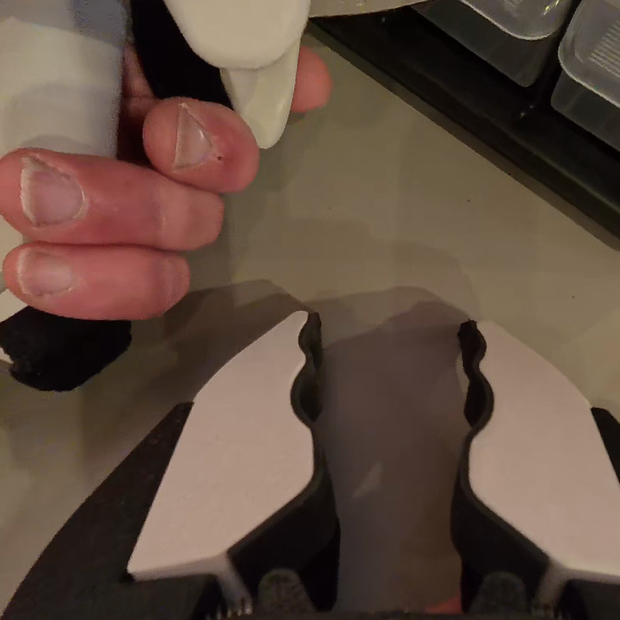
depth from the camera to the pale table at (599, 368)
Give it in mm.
128 mm.
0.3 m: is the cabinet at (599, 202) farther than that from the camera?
No.
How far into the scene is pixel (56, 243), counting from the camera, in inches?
4 in.
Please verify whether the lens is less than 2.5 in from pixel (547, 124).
No.
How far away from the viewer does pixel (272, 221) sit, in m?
0.16 m.
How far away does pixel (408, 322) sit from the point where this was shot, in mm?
145 mm.
